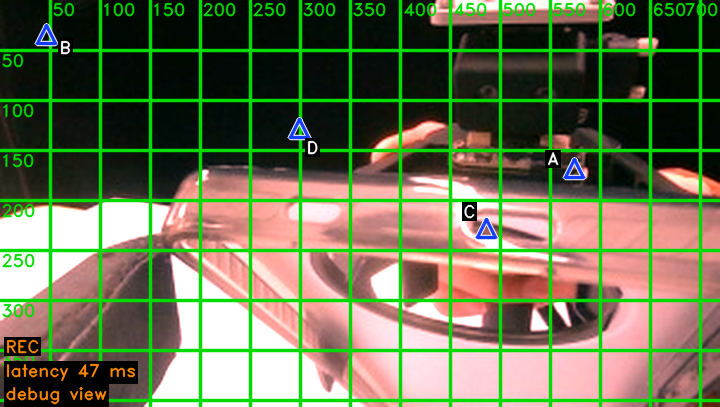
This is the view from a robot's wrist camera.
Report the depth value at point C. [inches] 2.6
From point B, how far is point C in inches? 63.5
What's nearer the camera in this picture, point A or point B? point A
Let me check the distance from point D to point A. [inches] 46.3
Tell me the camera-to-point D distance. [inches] 51.9
